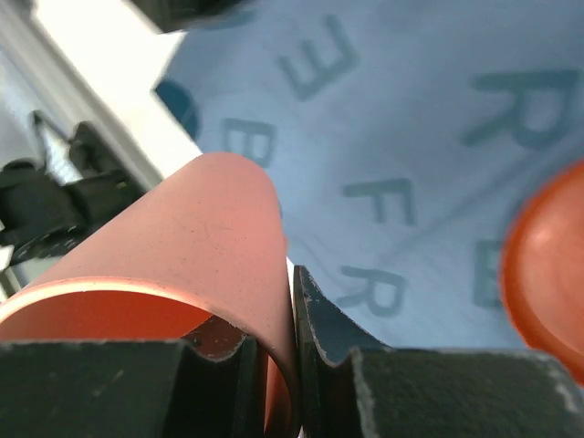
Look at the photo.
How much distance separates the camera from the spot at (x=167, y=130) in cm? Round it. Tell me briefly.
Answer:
About 38 centimetres.
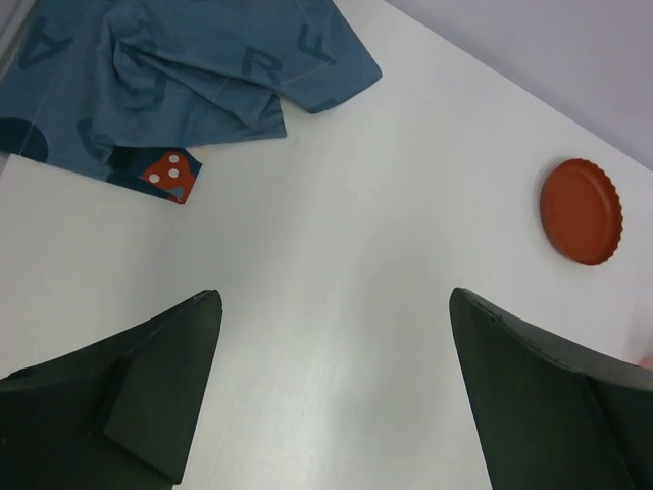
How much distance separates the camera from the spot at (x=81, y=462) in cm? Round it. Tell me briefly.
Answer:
About 7 centimetres.
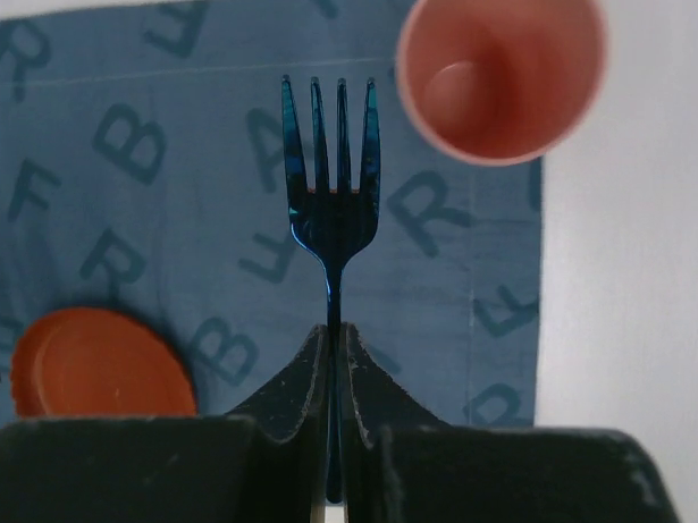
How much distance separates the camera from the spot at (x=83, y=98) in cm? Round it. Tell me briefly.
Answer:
About 34 centimetres.
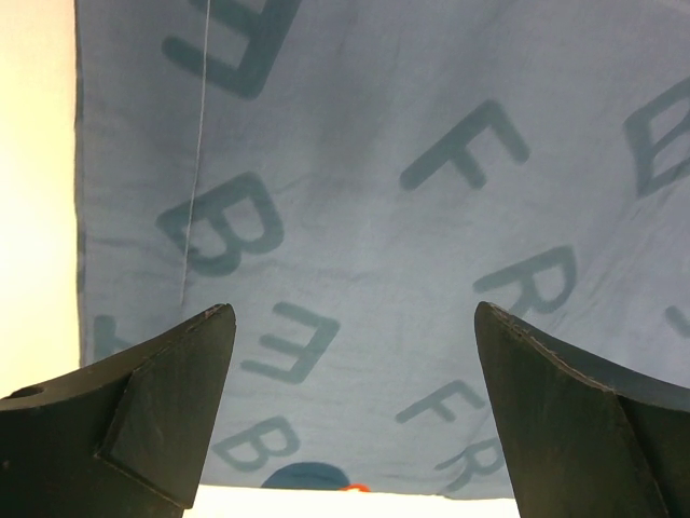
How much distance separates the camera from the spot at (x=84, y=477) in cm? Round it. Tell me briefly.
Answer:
About 7 centimetres.
